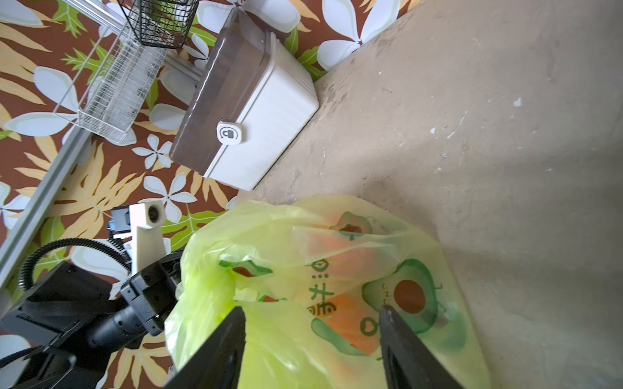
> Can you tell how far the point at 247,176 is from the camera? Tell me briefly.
22.8 inches.
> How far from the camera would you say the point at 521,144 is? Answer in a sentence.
The camera is 7.1 inches from the point at 521,144.
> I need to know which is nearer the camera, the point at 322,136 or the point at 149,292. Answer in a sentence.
The point at 149,292 is nearer.
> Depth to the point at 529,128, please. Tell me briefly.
Somewhere near 7.1 inches.
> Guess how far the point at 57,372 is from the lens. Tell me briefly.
Somewhere near 9.5 inches.
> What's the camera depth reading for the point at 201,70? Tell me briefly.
About 27.6 inches.
